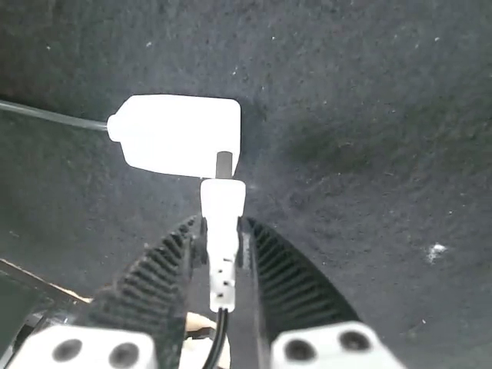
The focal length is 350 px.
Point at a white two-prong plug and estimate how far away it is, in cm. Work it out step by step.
Position in the image: (224, 208)
Edge pixels: (223, 179), (223, 308)
Size in the image = 308 − 179 = 129 px
Real size ≈ 4.8 cm
Depth = focal length × real size ÷ size in the image = 350 × 4.8 ÷ 129 = 13.0 cm
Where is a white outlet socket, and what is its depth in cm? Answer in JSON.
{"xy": [177, 134], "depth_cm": 13.0}
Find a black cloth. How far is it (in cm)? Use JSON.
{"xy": [369, 115], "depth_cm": 14.4}
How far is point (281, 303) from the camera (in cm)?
8.9
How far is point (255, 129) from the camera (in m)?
0.155
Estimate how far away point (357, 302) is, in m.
0.223
